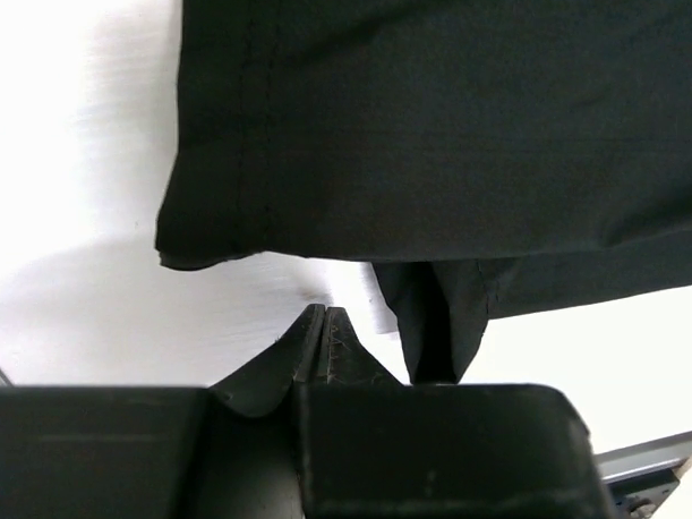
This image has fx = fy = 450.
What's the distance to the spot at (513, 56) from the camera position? Roughly 10.3 centimeters.
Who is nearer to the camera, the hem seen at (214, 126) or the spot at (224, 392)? The spot at (224, 392), it seems.
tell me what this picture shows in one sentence a dark gripper at the bottom edge is pointing toward a piece of black stitched fabric spread on a shiny, pale surface.
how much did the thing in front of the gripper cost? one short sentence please i can't tell its price from a photo.
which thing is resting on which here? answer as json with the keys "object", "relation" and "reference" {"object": "black fabric", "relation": "on", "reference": "pale shiny surface"}
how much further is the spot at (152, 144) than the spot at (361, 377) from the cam The spot at (152, 144) is farther by 2.3 centimeters.
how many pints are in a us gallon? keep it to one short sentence there are 8 pints in a us gallon.
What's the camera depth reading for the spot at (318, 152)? 10.0 centimeters from the camera.
